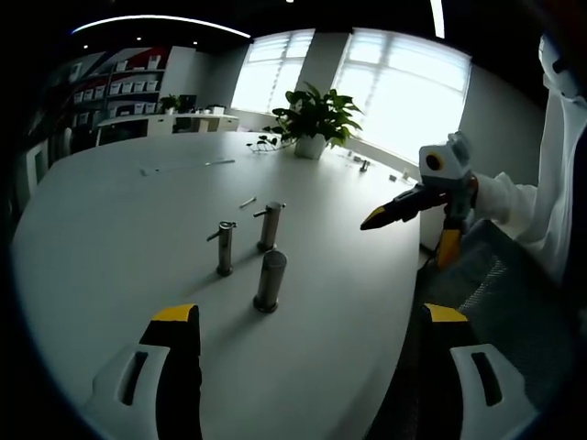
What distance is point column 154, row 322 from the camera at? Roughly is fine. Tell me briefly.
Maybe 7 centimeters.
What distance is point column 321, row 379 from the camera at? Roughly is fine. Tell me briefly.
Maybe 13 centimeters.
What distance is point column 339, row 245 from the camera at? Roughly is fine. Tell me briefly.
Maybe 32 centimeters.
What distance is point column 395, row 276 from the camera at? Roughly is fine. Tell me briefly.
Maybe 29 centimeters.
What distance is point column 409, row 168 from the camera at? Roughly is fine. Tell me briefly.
Maybe 207 centimeters.
